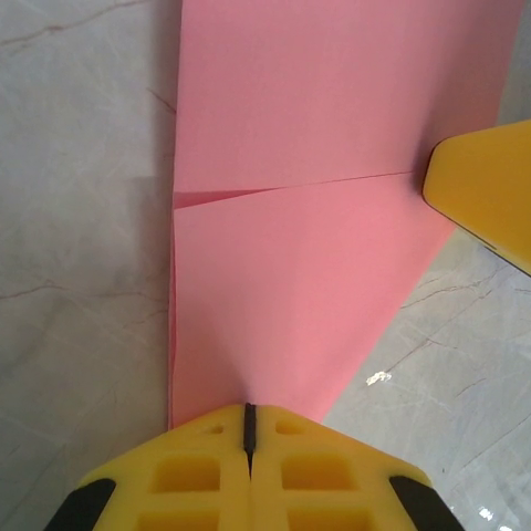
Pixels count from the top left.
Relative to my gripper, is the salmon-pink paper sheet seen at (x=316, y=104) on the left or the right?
right
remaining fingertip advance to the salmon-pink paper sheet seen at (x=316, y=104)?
approx. 2 centimeters
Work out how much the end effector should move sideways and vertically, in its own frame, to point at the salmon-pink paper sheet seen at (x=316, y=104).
1 centimeter to the right and 6 centimeters up
